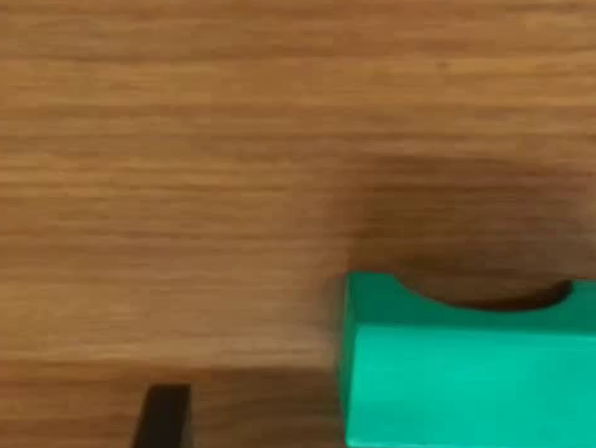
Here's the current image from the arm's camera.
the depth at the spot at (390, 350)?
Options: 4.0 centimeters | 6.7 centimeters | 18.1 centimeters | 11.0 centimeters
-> 18.1 centimeters
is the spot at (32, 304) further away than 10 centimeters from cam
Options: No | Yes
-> Yes
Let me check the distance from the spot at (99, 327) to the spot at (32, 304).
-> 1.6 centimeters
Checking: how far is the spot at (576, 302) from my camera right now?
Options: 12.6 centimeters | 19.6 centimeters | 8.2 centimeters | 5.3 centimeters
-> 19.6 centimeters
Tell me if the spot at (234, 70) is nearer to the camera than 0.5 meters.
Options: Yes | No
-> Yes
